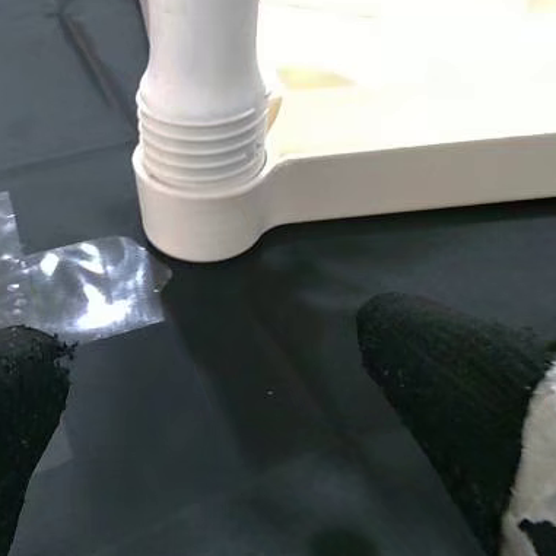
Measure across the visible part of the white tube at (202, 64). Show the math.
Physical size ≈ 3.3 cm
Edges: (149, 64), (257, 64)
Apparent size = 257 − 149 = 108 px
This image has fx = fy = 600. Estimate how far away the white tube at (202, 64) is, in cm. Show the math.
Distance = focal length × physical size ÷ apparent size = 600 × 3.3 ÷ 108 = 18.3 cm
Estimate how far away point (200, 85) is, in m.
0.176
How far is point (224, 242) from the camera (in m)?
0.220
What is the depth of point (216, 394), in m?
0.187
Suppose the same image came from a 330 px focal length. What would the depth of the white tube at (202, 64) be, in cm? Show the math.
Distance = focal length × physical size ÷ apparent size = 330 × 3.3 ÷ 108 = 10.1 cm
